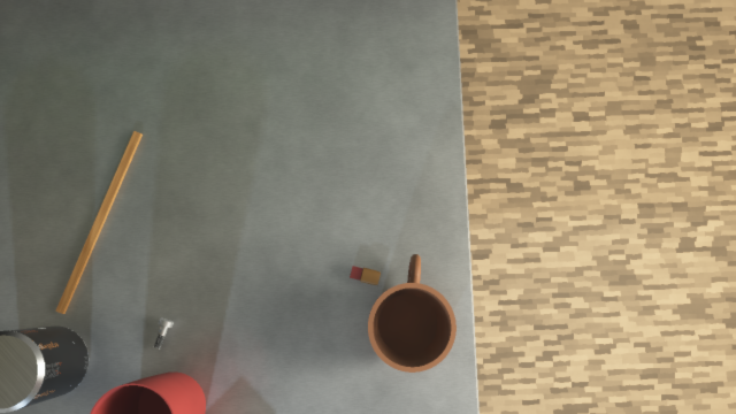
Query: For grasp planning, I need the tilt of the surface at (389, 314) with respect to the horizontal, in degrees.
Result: 1
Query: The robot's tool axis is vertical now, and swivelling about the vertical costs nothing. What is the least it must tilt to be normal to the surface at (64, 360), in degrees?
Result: 90
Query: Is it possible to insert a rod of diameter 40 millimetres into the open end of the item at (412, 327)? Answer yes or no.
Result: Yes.
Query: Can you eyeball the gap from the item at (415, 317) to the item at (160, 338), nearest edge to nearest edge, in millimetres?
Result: 211
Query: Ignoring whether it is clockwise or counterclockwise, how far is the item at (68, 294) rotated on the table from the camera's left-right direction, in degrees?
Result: 69
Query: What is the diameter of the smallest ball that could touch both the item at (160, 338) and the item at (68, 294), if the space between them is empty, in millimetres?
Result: 100
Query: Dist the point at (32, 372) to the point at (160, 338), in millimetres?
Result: 134
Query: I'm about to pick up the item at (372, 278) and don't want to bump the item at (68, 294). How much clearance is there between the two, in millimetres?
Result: 272
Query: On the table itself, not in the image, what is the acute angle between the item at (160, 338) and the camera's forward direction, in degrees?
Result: 18
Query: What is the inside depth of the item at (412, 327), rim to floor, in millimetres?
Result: 75
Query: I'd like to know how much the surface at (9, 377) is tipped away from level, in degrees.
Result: 0
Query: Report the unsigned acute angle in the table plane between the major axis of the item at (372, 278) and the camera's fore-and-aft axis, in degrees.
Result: 76
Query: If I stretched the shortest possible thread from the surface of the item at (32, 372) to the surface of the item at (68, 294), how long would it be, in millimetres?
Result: 13
